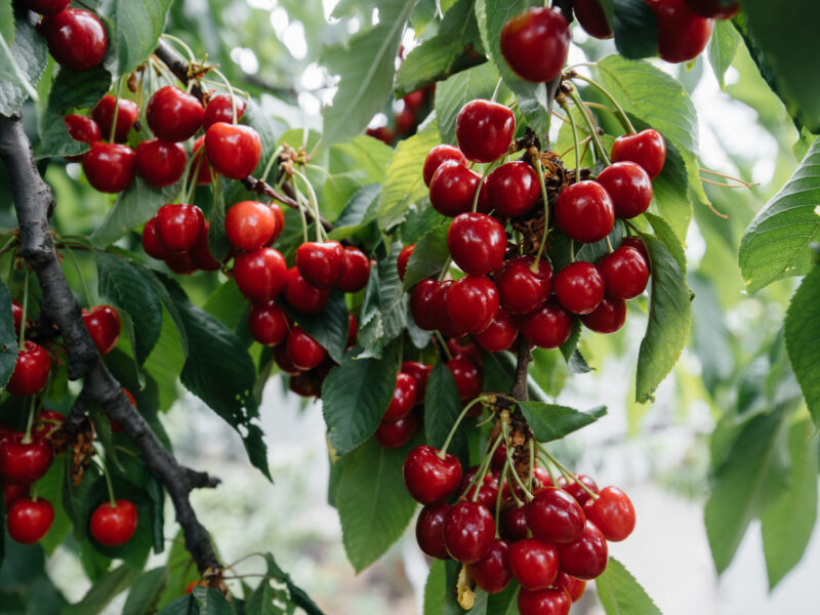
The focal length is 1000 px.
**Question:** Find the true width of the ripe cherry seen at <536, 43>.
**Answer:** 2.3 cm

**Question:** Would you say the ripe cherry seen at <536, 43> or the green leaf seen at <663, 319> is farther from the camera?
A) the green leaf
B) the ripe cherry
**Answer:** A

